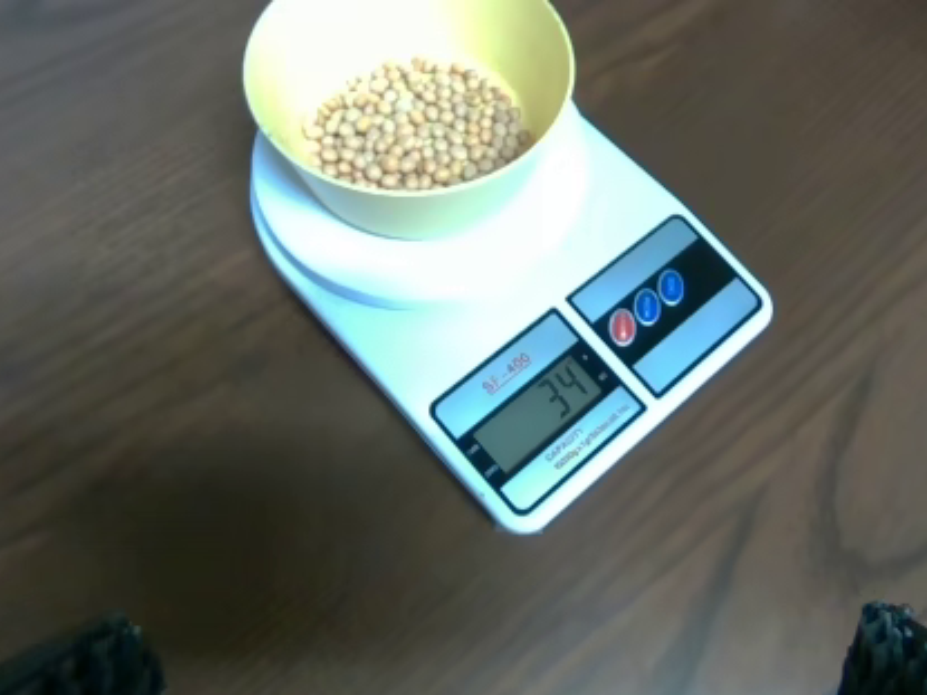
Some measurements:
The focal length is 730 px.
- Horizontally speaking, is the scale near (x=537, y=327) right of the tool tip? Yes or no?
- Yes.
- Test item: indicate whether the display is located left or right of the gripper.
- Right.
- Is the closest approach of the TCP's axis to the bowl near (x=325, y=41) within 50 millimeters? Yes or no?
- No.
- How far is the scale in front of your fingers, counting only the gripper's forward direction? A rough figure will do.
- 202 millimeters.
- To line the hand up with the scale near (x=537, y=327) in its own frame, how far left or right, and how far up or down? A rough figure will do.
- Right: 12 millimeters, down: 28 millimeters.
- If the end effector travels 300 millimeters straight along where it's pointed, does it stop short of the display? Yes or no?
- No.
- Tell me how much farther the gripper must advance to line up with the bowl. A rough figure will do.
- 248 millimeters.
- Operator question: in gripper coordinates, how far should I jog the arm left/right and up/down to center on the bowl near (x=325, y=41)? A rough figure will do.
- Left: 72 millimeters, up: 75 millimeters.
